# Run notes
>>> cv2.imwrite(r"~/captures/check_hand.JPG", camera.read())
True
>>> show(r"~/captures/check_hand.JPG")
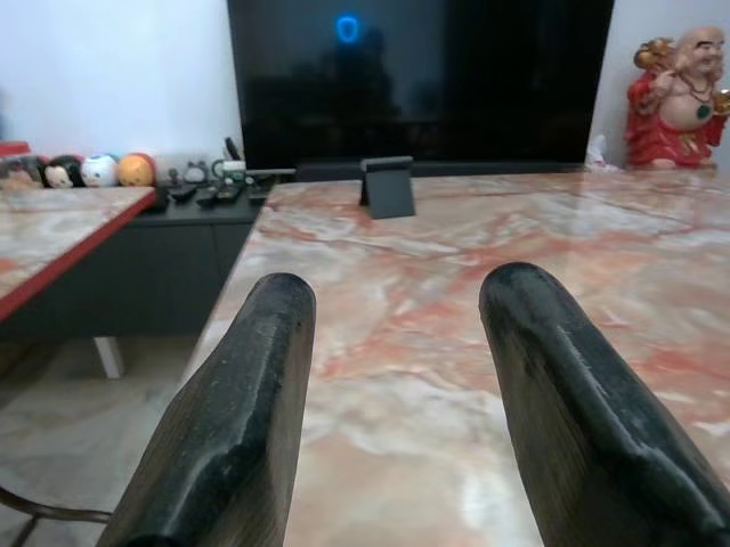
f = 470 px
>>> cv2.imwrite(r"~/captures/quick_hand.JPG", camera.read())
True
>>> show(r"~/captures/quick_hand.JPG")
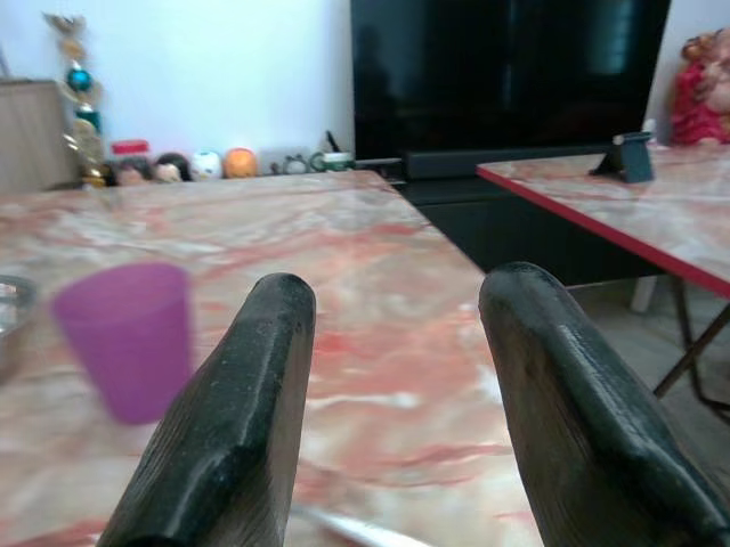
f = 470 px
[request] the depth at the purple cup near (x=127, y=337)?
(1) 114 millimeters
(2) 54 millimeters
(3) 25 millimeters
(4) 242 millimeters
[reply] 4
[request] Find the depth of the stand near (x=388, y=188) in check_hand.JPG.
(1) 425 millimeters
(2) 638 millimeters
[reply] 2
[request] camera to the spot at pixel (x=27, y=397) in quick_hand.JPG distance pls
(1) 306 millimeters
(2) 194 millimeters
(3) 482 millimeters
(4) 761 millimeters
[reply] 1
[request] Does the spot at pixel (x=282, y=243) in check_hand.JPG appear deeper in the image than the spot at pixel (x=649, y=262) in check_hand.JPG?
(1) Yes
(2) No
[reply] 1
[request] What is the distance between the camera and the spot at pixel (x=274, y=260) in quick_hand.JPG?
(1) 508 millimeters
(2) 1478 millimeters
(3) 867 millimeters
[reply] 1
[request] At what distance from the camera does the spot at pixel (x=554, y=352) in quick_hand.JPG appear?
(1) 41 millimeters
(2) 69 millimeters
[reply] 2
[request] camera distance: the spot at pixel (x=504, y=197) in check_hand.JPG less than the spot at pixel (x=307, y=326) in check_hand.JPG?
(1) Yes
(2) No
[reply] 2
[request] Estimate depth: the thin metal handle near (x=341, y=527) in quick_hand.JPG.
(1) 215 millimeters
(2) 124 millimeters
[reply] 1
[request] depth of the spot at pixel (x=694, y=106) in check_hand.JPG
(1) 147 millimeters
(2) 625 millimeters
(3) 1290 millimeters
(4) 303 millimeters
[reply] 3
